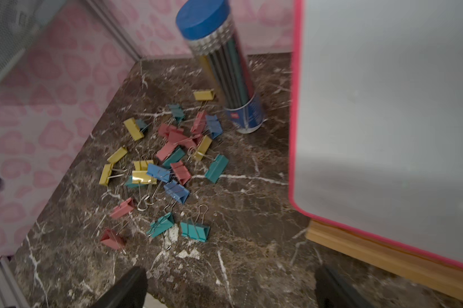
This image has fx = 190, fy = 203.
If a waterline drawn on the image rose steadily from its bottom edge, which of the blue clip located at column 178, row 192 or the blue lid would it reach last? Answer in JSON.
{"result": "the blue lid"}
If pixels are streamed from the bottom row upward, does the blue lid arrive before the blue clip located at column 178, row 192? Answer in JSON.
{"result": "no"}
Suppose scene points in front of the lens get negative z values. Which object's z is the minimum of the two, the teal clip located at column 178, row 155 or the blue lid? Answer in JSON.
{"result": "the teal clip"}
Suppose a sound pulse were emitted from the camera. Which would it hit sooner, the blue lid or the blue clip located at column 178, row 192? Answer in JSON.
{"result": "the blue lid"}
